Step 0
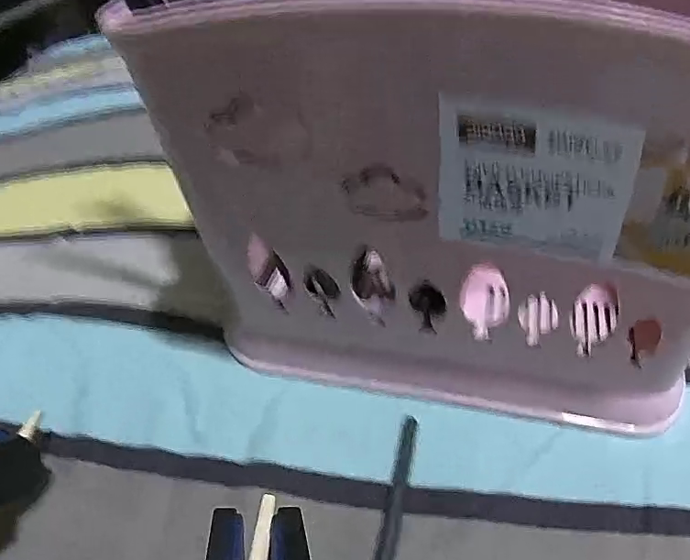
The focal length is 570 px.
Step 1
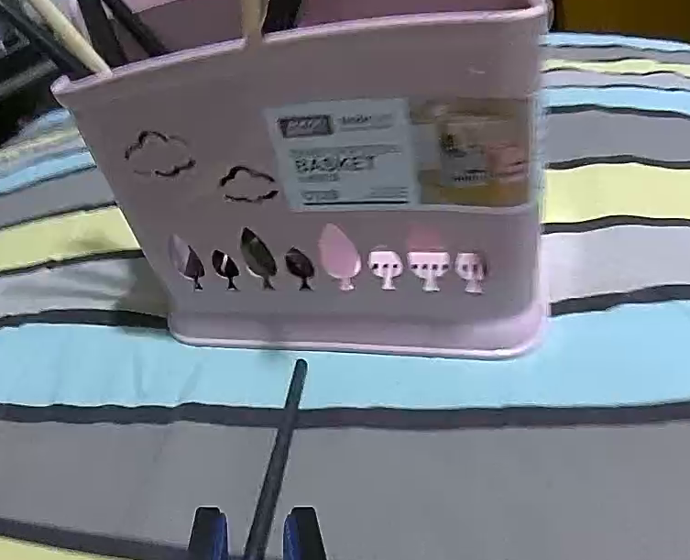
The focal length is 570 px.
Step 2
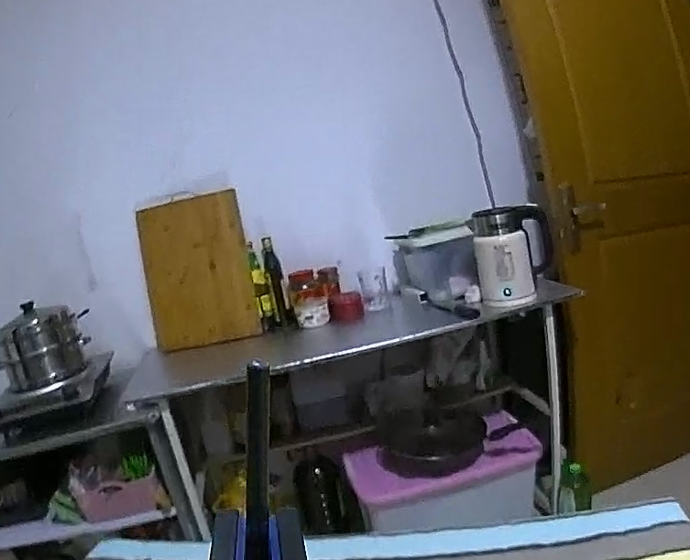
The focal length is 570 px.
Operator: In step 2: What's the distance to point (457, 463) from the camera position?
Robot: 139.9 centimetres
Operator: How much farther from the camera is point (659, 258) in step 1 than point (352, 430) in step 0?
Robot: 5.1 centimetres
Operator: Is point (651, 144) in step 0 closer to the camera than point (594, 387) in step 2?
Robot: Yes
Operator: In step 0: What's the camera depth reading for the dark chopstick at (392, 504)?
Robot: 13.6 centimetres
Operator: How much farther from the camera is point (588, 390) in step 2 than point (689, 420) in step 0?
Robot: 142.1 centimetres
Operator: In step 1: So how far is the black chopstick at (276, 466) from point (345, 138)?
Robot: 9.7 centimetres
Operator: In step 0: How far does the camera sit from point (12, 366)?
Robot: 18.4 centimetres
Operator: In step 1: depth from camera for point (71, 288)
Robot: 25.8 centimetres
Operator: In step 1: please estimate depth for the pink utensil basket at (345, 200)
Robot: 16.3 centimetres
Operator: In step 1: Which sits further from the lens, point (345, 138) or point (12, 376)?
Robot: Point (12, 376)
